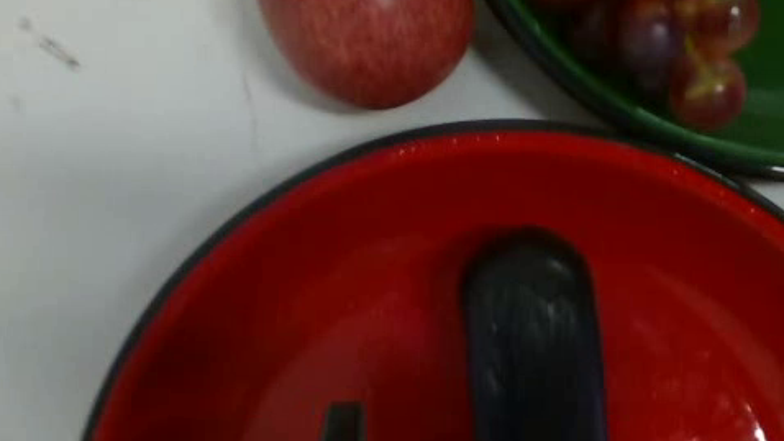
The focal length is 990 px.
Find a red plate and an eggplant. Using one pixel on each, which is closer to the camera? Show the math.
Red plate: at (287, 292), depth ≈ 29.4 cm
Eggplant: at (538, 394), depth ≈ 26.0 cm
Comparison: 26.0 < 29.4
Answer: eggplant
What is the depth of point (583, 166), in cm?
27.2
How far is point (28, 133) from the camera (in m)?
0.305
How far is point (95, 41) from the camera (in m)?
0.306
